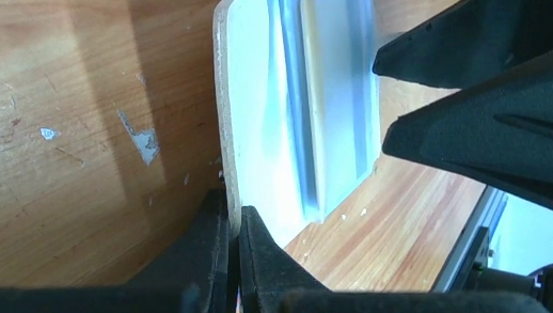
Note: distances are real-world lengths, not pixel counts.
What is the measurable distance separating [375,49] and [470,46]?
0.137ft

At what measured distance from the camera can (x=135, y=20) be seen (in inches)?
4.59

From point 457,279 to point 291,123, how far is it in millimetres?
372

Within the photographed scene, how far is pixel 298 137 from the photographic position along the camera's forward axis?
0.18 meters

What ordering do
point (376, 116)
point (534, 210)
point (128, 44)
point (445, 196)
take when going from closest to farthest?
1. point (128, 44)
2. point (376, 116)
3. point (445, 196)
4. point (534, 210)

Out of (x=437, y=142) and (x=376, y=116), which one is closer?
(x=437, y=142)

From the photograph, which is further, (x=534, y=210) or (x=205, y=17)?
(x=534, y=210)

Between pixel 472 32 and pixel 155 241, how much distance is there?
0.16 m

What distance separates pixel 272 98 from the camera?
0.536 ft

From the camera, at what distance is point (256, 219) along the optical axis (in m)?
0.12

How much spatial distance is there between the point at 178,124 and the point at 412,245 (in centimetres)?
26.4

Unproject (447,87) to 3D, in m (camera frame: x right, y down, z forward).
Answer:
(0.080, -0.033, 0.222)

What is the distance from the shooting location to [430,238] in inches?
15.52

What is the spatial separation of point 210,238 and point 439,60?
0.15m

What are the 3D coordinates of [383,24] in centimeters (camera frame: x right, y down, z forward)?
(5.8, -7.3, 25.8)

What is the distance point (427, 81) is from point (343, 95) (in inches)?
1.83

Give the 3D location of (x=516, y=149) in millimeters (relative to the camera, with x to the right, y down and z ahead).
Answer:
(78, -3, 157)

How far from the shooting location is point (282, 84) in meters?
0.17

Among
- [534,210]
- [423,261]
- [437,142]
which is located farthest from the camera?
[534,210]

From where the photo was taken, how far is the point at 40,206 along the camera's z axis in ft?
0.33

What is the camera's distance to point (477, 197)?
1.789 ft

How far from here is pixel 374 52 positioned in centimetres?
22.6

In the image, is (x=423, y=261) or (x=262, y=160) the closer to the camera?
(x=262, y=160)
